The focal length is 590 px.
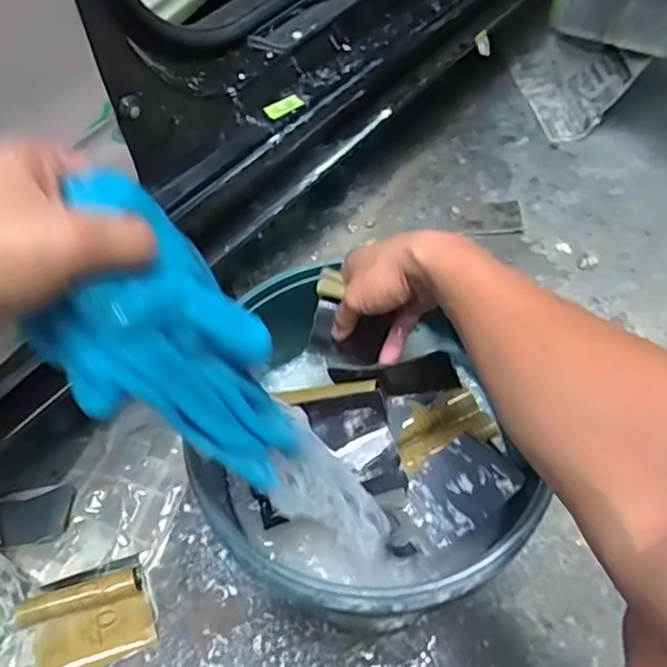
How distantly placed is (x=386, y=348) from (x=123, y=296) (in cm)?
31.1

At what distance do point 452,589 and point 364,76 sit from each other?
0.690 metres

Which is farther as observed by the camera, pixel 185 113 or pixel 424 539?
pixel 185 113

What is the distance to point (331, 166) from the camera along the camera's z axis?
2.852 ft

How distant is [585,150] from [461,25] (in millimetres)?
316

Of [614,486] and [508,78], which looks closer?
[614,486]

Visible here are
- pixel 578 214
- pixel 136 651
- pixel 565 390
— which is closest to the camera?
pixel 565 390

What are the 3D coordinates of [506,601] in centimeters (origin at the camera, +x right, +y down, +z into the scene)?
(20.0, 31.1, 68.2)

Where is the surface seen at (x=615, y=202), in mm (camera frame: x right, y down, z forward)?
(450, -209, 975)

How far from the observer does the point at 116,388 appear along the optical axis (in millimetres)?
286

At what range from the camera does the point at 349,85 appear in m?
0.836

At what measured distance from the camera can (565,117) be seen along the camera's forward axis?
1126 millimetres

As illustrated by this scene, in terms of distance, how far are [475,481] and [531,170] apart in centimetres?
70.4

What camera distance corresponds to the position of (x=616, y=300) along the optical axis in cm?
90.0

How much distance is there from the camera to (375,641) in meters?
0.661

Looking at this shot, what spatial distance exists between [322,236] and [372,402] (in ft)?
1.726

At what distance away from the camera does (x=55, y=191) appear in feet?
0.850

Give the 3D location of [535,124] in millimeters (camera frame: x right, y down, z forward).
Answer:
(369, -383, 1115)

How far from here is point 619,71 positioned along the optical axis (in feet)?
3.422

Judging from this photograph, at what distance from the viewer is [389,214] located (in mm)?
1032

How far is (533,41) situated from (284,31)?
661 millimetres

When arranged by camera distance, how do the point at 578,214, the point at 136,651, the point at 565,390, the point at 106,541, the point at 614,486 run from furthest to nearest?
1. the point at 578,214
2. the point at 106,541
3. the point at 136,651
4. the point at 565,390
5. the point at 614,486

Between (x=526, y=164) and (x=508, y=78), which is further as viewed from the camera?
(x=508, y=78)
